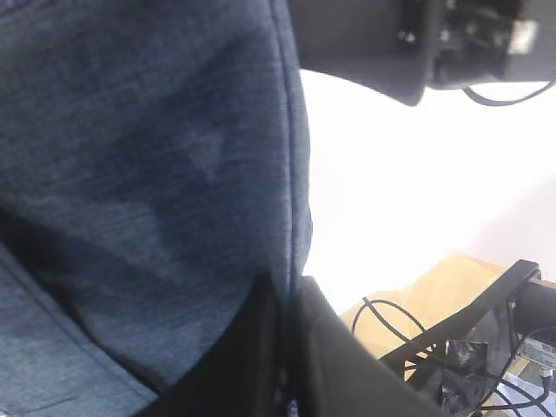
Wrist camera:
how far away is the spot at (551,353) from the camera in this shot
Give it in m. Roughly is fine. Number only.

0.53

How far off is the spot at (422,149) from whoever took this picture (m)? Roughly is fine. Number only.

0.47

Now find how far the spot at (532,287) is from the spot at (551,353). Give it in m. Roughly is fine. Number only.

0.08

Need the farther of the spot at (347,145) and the spot at (532,287) from the camera.

spot at (532,287)

Is the spot at (529,324) nearer than 0.29 metres to the camera or not?

No

